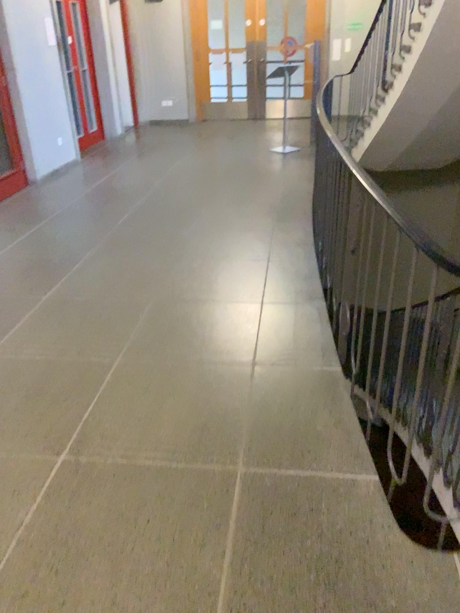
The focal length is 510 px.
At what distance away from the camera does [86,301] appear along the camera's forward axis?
3176mm

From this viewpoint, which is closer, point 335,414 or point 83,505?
point 83,505

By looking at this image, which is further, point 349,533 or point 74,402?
point 74,402

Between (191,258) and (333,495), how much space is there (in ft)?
7.50

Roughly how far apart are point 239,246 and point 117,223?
4.20 ft

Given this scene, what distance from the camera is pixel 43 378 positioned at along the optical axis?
2.45 meters

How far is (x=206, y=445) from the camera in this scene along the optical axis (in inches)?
78.9

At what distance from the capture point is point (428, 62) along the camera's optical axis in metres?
4.03

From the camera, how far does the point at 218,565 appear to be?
154cm

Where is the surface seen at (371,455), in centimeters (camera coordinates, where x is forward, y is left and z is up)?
(189, -53, -57)

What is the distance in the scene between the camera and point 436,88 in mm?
4434

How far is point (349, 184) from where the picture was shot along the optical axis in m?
2.39

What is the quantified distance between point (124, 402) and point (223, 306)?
98cm

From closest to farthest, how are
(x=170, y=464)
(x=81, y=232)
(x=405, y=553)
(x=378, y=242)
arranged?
(x=405, y=553), (x=378, y=242), (x=170, y=464), (x=81, y=232)

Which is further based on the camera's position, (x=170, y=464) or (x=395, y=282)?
(x=170, y=464)

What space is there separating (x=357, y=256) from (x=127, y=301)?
154 cm

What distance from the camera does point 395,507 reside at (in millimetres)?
1682

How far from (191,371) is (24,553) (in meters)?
1.07

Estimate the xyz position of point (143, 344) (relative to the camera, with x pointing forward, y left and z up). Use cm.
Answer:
(269, 45, -24)

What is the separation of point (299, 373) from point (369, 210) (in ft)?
2.87

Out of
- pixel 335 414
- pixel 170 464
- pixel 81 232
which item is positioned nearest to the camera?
pixel 170 464

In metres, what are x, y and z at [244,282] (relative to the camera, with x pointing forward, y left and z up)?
(3.33, -0.10, 0.11)

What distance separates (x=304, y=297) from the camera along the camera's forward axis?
3125 mm
